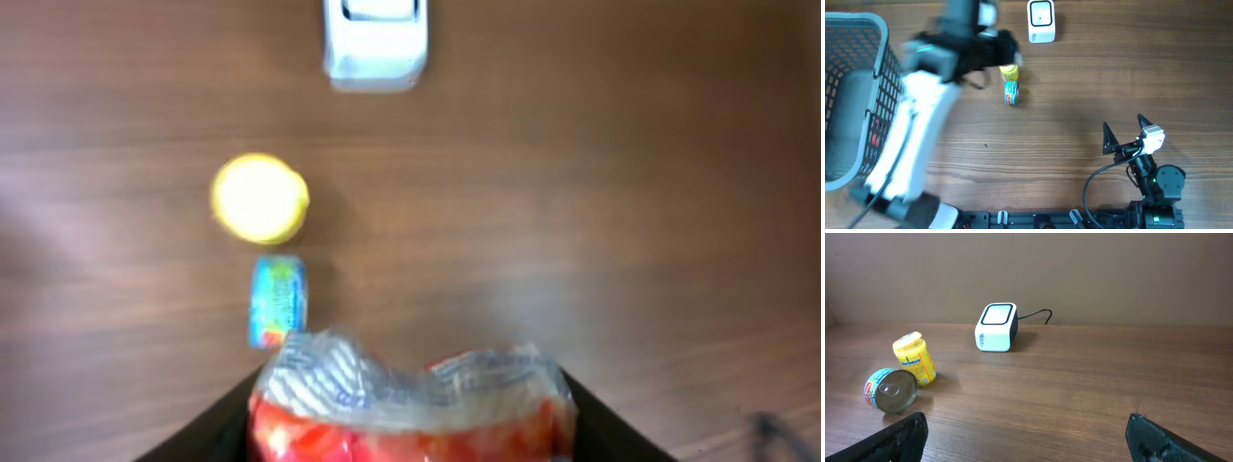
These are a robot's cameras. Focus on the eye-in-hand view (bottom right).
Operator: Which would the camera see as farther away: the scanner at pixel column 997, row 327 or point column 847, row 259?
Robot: point column 847, row 259
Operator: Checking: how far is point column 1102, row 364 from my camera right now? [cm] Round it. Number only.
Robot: 43
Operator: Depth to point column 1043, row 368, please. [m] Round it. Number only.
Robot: 0.44
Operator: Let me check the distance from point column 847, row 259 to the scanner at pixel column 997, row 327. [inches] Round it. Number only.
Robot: 26
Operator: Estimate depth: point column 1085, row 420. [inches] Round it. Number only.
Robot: 12
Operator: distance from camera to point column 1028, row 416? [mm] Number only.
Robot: 323
